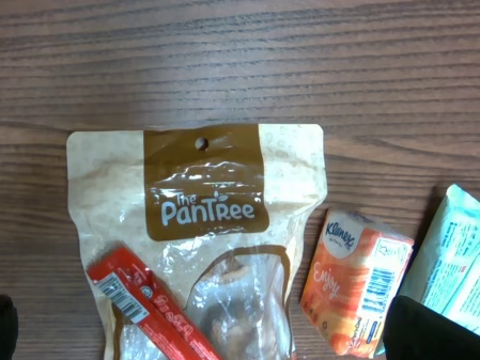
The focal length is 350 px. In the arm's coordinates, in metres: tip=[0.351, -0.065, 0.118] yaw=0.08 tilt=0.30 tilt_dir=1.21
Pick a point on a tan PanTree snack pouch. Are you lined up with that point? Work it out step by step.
Tan PanTree snack pouch: pixel (202, 196)
Where the gripper would land: (170, 220)
Gap right in the picture ≈ 0.019 m
Gap up in the picture ≈ 0.013 m
Picture right, in the arm's axes = (cos(yaw), sin(yaw)) = (cos(0.08), sin(0.08)) = (0.997, 0.080)
Picture up, in the arm's axes = (-sin(yaw), cos(yaw)) = (-0.080, 0.997)
Move = gap right × picture right + gap up × picture up = 0.019 × (0.997, 0.080) + 0.013 × (-0.080, 0.997) = (0.018, 0.014) m
New position = tip + move = (0.351, -0.065) + (0.018, 0.014) = (0.369, -0.051) m
Distance to move = √(0.018² + 0.014²) = 0.023 m
Lined up (within 0.02 m)? 0.023 ≥ 0.02, so no
